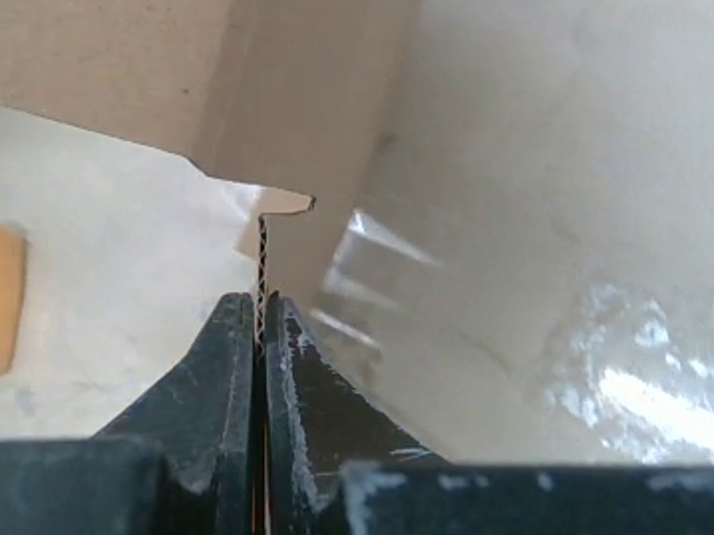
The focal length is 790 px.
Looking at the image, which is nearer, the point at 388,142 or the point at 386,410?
the point at 386,410

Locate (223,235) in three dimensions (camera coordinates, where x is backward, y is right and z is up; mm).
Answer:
(-524, -90, 22)

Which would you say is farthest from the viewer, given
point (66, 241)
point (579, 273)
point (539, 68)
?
point (66, 241)

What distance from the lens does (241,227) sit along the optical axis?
1.713 ft

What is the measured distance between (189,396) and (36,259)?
1.737 ft

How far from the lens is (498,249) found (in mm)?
464

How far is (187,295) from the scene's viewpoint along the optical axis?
1.710 feet

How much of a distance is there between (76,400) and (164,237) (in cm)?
12.6

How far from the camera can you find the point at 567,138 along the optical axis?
1.541 feet

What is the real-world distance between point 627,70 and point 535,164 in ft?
0.25

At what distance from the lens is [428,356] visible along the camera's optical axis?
0.46 metres

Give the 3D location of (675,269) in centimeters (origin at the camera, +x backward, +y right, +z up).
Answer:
(-43.3, 16.6, 0.0)

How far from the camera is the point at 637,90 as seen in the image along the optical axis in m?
0.47

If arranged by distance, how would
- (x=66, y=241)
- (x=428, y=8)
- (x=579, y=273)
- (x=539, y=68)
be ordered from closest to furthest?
(x=579, y=273), (x=539, y=68), (x=428, y=8), (x=66, y=241)

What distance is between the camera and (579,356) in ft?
1.43

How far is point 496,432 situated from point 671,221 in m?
0.15

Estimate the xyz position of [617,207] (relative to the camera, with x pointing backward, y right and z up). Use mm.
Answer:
(-450, 143, 34)

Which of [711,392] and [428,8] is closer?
[711,392]

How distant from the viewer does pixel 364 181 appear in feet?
1.65

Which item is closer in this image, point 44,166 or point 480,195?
point 480,195

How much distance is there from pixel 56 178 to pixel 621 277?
0.41 m

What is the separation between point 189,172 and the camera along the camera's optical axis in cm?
54.9

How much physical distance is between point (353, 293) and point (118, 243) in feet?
0.60
